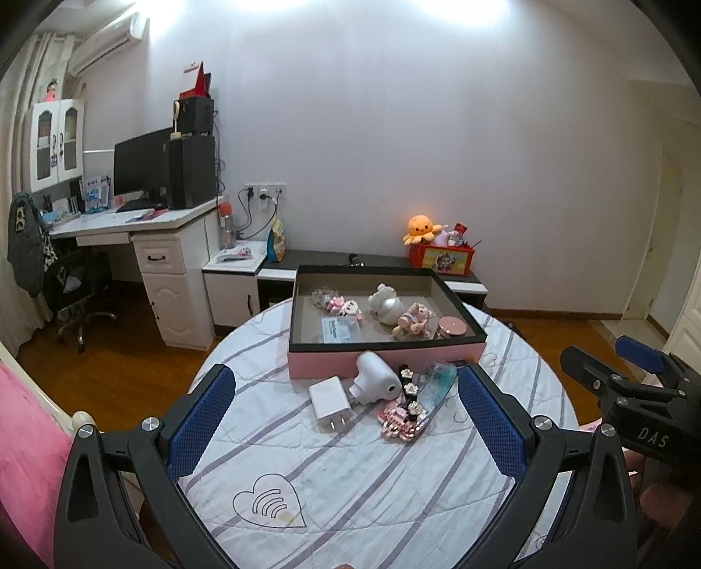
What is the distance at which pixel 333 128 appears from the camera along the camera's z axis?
126.5cm

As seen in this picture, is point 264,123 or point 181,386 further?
point 264,123

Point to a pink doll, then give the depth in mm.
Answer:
(414,320), 412 mm

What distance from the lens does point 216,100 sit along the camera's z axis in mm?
1153

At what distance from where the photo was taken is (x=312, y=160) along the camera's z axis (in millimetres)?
1353

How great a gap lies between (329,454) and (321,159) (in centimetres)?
141.0

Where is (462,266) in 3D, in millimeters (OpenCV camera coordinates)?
(655, -119, 1387)

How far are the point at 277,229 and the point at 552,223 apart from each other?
1.825 m

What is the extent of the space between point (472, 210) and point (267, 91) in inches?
54.02

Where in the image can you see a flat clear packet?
(339, 331)

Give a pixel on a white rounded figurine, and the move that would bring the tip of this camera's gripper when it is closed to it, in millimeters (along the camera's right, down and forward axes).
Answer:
(386, 303), offset (70, -8, 311)

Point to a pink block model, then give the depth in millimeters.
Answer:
[402, 417], 271 millimeters

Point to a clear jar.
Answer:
(438,380)

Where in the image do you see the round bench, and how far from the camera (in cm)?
(350, 481), 21.7 cm

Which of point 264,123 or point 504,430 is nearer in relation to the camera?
point 504,430

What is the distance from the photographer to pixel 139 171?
1.176 metres

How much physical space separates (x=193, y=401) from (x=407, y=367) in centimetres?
30.4

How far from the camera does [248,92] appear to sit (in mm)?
1146

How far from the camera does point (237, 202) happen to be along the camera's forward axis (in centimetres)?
144.5

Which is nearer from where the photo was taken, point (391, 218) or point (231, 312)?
point (231, 312)

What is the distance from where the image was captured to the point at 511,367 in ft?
1.197

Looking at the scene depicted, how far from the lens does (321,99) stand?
118.4 cm

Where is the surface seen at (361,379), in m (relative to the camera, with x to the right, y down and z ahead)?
(0.020, 0.108, 0.304)
